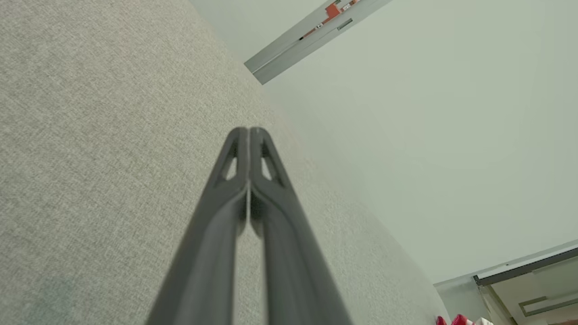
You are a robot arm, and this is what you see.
In this photo, of point (190, 138) and point (301, 5), the one closer to the camera is point (190, 138).
Point (535, 180) has a depth from the camera of 38.1 inches.
Comparing point (289, 21) and point (436, 178), the more distant object is point (436, 178).
Checking point (107, 130) against point (366, 213), the farther from the camera turns out to be point (366, 213).
